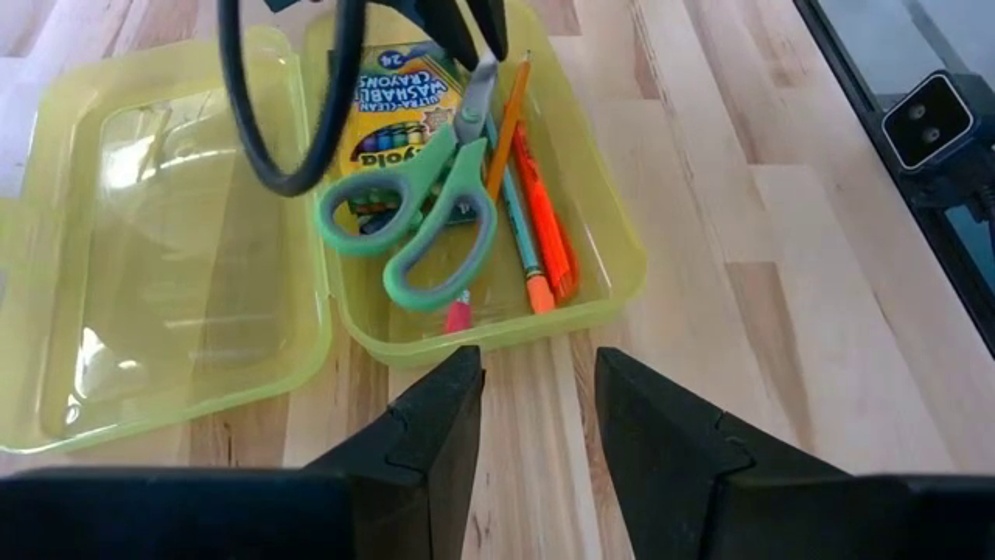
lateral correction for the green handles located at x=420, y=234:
Left
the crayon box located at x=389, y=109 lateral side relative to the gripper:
Left
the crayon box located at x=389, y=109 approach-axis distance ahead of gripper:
18.8 centimetres
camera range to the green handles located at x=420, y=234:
22.7 centimetres
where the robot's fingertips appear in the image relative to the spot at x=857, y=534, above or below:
Above
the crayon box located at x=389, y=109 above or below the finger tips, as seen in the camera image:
Above
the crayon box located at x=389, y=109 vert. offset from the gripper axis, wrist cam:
5.2 centimetres up
